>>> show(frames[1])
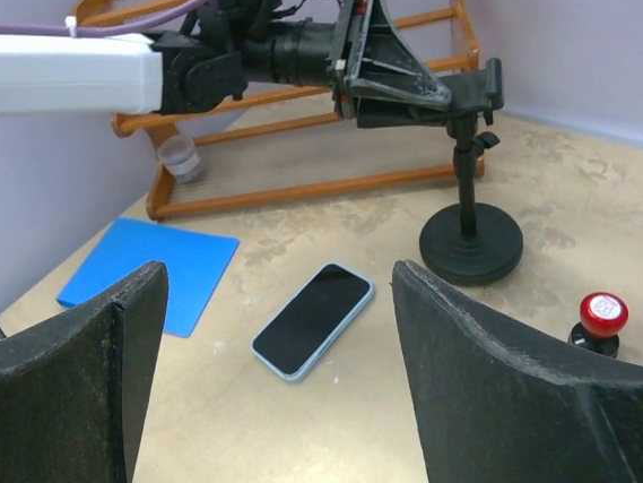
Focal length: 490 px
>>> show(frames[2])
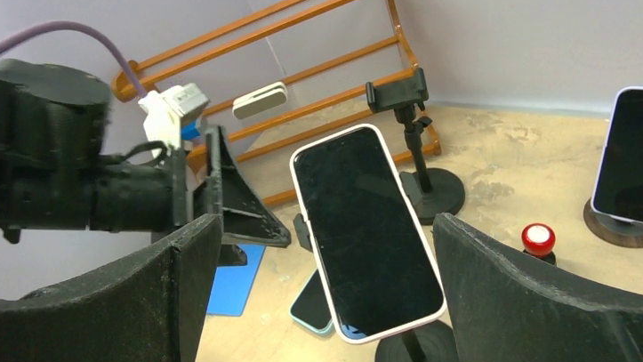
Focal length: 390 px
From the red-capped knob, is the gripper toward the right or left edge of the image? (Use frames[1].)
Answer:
left
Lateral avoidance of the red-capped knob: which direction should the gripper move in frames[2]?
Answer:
left
